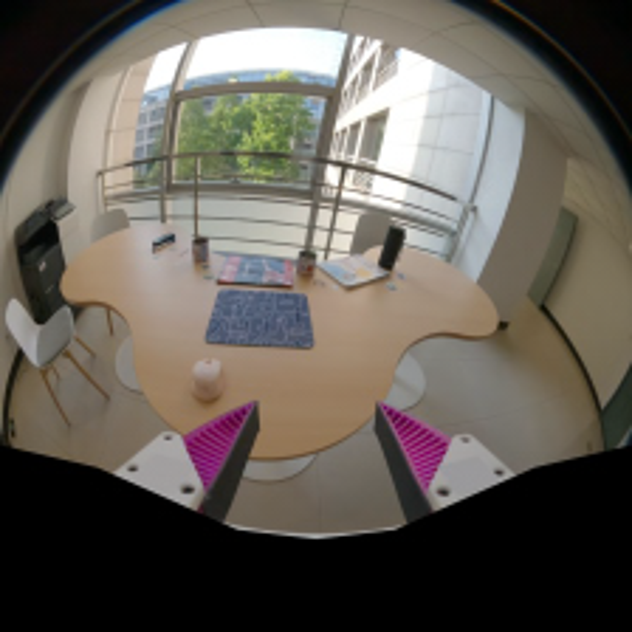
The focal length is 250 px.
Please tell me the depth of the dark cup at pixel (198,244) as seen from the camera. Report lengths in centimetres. 88.1
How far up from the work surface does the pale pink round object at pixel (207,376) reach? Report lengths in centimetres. 4.1
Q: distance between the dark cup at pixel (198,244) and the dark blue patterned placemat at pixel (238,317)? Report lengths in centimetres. 41.6
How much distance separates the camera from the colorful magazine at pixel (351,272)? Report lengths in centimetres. 102.8
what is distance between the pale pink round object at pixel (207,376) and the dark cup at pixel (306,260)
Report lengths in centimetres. 58.1
